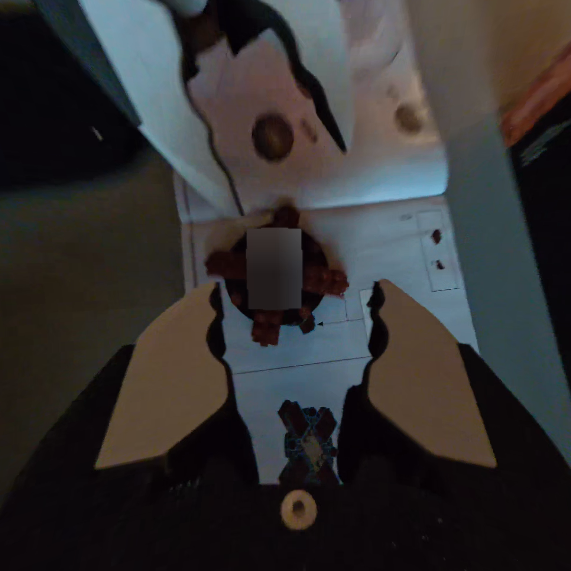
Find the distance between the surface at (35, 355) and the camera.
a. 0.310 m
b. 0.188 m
b
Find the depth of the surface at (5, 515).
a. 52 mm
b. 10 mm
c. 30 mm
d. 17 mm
a
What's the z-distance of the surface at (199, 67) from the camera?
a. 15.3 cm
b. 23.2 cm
b
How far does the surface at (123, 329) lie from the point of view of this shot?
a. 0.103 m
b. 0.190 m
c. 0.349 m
b
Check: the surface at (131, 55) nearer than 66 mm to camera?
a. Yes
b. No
b
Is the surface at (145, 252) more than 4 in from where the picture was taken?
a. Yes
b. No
a
